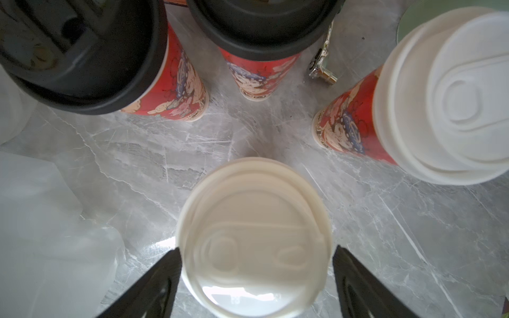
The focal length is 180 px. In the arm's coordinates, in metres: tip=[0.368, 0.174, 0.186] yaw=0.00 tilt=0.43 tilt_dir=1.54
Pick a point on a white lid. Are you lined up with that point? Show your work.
White lid: pixel (257, 251)
Where the gripper would land: (254, 260)
Offset right in the image ≈ 0.001 m
Offset up in the image ≈ 0.008 m
Image right, in the arm's axes = (cos(yaw), sin(yaw)) = (cos(0.00), sin(0.00)) = (1.000, 0.000)
Image up, in the arm's axes = (-sin(yaw), cos(yaw)) = (0.000, 1.000)
Move = offset right × image right + offset up × image up = 0.001 × (1.000, 0.000) + 0.008 × (0.000, 1.000) = (0.001, 0.008) m
Goal = tip + move = (0.368, 0.174) + (0.001, 0.008) = (0.369, 0.182) m
Length of the move = √(0.001² + 0.008²) = 0.008 m
Lined up (within 0.02 m)? 0.008 < 0.02, so yes
